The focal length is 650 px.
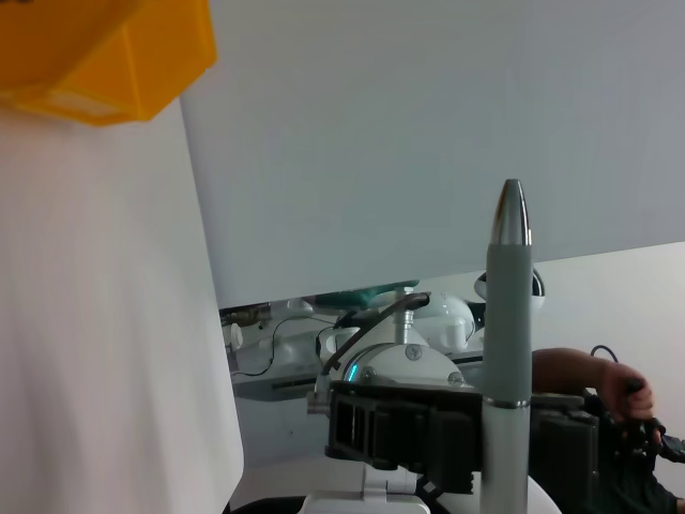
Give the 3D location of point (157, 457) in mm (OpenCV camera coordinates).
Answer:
(-148, 166, 551)

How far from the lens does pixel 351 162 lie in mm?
783

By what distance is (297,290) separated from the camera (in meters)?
0.805

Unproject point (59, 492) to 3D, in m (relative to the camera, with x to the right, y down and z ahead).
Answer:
(-0.167, 0.141, 0.399)

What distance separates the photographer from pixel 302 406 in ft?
6.756

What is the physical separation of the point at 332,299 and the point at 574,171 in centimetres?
90.4

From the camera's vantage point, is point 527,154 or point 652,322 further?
point 652,322

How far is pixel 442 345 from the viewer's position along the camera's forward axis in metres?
1.962

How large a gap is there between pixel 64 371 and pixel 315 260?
0.411 metres

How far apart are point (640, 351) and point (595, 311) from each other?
21.3 cm

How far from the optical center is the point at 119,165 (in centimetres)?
57.4

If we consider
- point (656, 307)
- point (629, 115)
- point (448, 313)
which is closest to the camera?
point (629, 115)

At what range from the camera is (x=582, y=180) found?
75.9 cm

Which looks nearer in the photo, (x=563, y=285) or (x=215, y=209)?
(x=215, y=209)

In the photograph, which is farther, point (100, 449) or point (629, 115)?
point (629, 115)

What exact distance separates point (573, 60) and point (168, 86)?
0.487m

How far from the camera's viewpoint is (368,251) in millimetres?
793

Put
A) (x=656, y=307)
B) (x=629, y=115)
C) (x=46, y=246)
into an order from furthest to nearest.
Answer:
(x=656, y=307) > (x=629, y=115) > (x=46, y=246)

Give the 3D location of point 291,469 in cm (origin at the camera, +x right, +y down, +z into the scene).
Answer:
(-13.6, 66.4, 207.1)

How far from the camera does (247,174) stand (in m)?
0.796

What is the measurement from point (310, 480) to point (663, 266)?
1429 mm

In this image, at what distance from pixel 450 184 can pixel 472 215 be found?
0.046m

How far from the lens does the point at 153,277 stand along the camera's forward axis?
60.7cm
